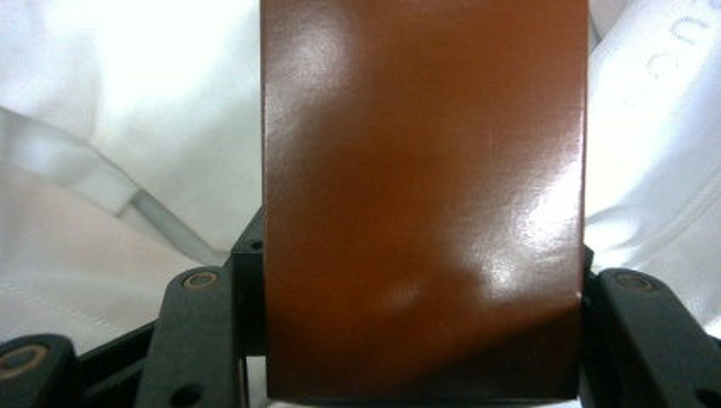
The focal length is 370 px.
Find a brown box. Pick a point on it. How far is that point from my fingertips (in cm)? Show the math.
Where the fingertips would meet: at (393, 210), depth ≈ 11.2 cm
Brown box: at (424, 196), depth ≈ 7.0 cm
Ahead = object depth − fingertip depth = 7.0 − 11.2 = -4.2 cm
Right of the fingertips ≈ 0.2 cm
Down from the fingertips ≈ -0.3 cm
Distance = √(ahead² + right² + down²) = √((-4.2)² + 0.2² + (-0.3)²) = 4.2 cm
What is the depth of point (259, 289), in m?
0.08
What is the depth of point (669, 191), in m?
0.13
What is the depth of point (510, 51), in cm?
6.7
